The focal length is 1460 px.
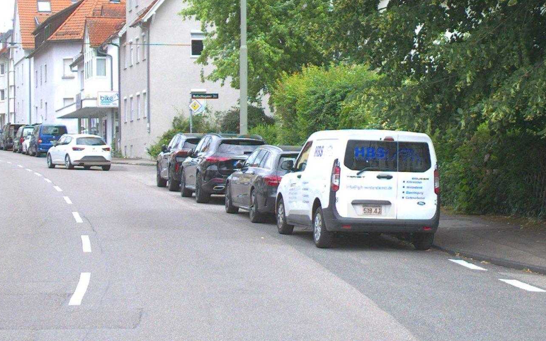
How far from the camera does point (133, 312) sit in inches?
542

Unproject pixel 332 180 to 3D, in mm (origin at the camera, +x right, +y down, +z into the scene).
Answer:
(886, 148, 21923)

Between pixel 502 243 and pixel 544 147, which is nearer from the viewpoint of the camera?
pixel 502 243

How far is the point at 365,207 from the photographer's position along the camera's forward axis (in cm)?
2114

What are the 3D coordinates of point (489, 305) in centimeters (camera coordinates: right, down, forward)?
(225, 140, 1514)

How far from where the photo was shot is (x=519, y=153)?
2632 centimetres

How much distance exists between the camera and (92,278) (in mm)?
16837

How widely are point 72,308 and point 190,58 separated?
60.1m

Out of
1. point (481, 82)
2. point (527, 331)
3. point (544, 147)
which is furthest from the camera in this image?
point (544, 147)

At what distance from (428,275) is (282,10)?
39.3m

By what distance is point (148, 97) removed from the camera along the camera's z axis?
77.7 m

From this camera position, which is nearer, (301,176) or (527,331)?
(527,331)

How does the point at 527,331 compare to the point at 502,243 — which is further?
the point at 502,243

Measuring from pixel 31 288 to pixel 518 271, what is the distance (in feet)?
24.0

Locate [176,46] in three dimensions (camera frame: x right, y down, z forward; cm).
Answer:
(-489, -621, 7366)

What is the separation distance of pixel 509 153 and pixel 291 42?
31.6 meters

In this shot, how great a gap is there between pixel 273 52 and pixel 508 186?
29913mm

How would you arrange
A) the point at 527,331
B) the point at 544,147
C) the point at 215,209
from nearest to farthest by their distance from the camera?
the point at 527,331
the point at 544,147
the point at 215,209

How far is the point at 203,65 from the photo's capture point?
7401 centimetres

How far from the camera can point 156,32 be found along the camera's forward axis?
74.9 meters

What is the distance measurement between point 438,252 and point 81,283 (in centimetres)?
718

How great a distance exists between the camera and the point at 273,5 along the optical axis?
56.4 metres

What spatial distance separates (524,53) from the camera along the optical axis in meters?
21.5
